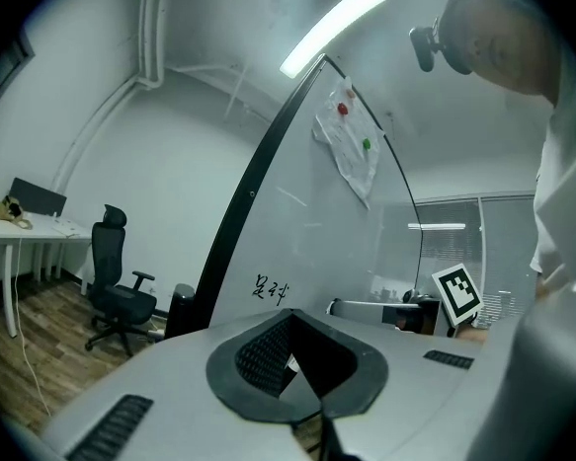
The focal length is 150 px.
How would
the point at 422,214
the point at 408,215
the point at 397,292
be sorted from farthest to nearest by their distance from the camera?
1. the point at 422,214
2. the point at 408,215
3. the point at 397,292

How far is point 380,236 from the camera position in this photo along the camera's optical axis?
13.97 inches

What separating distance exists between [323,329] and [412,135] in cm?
301.3

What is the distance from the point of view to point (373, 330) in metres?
0.070

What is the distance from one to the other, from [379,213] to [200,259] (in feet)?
6.312

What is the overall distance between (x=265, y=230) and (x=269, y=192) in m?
0.044

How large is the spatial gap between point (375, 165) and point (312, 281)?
0.339m

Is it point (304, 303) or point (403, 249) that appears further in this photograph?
point (403, 249)

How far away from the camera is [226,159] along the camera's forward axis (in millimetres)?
1907

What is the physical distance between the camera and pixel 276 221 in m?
0.172

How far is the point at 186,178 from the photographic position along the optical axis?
63.22 inches

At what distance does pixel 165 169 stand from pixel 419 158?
3353 millimetres

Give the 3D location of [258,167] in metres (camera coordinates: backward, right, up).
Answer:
(-0.158, -0.033, 0.070)

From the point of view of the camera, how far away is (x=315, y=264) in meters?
0.210

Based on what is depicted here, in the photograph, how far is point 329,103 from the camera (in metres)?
0.238

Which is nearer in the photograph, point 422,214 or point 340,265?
point 340,265

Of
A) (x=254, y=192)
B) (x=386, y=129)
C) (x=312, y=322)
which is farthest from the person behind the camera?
(x=386, y=129)

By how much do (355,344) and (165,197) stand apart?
82.54 inches

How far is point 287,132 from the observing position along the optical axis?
18.1 cm

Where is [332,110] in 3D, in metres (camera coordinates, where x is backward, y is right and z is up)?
(-0.242, 0.086, 0.237)

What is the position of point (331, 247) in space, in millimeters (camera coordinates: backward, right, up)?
(-231, 69, -27)

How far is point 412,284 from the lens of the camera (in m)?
0.725

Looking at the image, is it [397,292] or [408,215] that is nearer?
[397,292]
